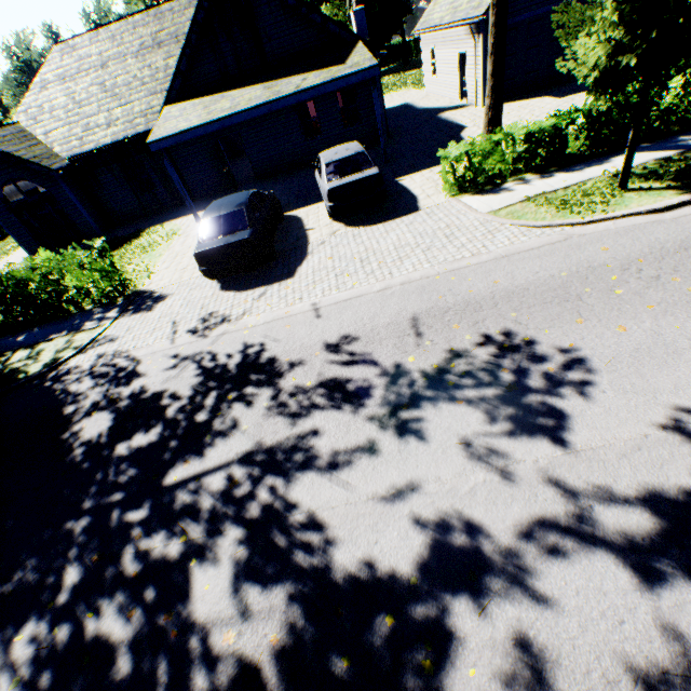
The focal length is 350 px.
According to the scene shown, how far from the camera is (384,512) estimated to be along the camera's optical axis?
13.2 ft

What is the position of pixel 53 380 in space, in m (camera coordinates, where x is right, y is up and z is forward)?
(-6.94, -0.83, 8.21)

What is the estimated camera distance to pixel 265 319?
7766 millimetres

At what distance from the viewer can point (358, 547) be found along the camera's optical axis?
3.80m

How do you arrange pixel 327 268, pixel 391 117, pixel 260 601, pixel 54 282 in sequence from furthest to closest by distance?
pixel 391 117 > pixel 54 282 > pixel 327 268 > pixel 260 601

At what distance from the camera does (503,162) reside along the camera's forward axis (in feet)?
33.4

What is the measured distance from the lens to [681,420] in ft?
12.8

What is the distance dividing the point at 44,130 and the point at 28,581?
21.3m

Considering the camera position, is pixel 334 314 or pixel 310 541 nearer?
pixel 310 541

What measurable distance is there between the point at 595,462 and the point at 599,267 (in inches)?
157

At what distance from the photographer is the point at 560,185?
8.69 metres

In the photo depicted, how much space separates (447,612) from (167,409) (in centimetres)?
541

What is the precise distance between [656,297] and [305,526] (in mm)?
6134

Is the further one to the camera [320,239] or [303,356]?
[320,239]

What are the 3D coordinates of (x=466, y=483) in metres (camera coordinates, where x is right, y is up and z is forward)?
(1.41, -1.60, 4.01)

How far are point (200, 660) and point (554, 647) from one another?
3.28m

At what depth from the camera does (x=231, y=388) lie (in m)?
6.33

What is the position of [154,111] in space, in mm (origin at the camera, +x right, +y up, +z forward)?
(-8954, 10984, 16234)

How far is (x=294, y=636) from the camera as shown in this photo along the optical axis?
3371mm

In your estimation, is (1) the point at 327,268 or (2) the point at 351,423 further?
(1) the point at 327,268

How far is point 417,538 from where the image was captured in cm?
372

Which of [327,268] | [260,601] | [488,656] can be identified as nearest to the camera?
[488,656]

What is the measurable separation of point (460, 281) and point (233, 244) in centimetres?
560
